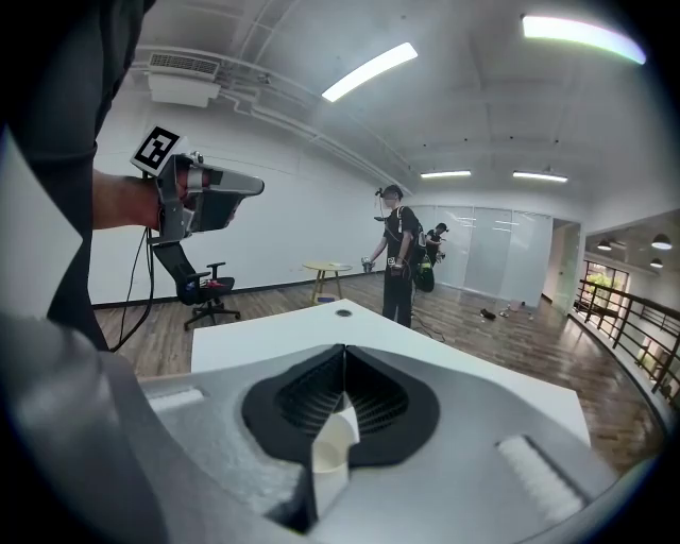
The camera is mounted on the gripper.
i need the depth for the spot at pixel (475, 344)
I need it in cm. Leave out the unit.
146.8
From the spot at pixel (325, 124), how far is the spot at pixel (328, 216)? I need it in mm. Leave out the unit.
1754
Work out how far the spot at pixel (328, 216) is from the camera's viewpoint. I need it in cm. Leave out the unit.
312.2
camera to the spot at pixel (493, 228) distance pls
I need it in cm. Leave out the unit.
306.2
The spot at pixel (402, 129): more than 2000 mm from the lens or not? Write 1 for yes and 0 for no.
1
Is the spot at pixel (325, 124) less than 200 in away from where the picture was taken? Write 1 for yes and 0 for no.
1
